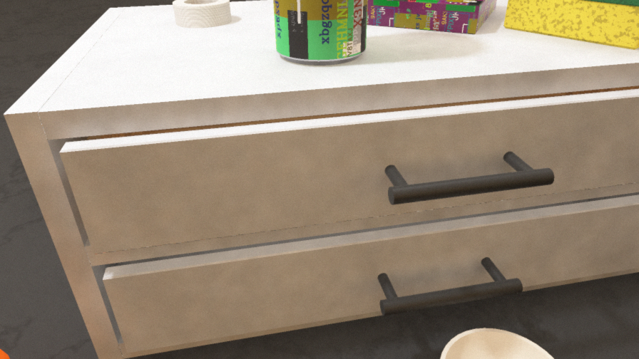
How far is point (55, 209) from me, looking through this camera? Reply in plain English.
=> Roughly 283 mm.
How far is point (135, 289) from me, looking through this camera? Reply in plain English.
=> Roughly 311 mm.
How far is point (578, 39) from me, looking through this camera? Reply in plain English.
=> Roughly 365 mm.
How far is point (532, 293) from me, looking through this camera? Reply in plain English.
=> Roughly 410 mm.
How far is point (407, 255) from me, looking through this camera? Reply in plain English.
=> Roughly 345 mm.
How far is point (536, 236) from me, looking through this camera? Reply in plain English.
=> Roughly 363 mm.
